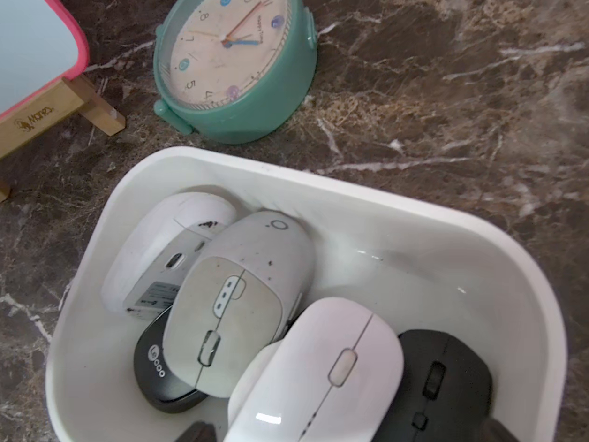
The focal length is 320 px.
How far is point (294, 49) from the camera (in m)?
0.219
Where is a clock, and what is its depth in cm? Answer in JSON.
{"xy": [230, 51], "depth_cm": 23.0}
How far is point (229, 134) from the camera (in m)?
0.242
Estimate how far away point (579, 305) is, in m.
0.169
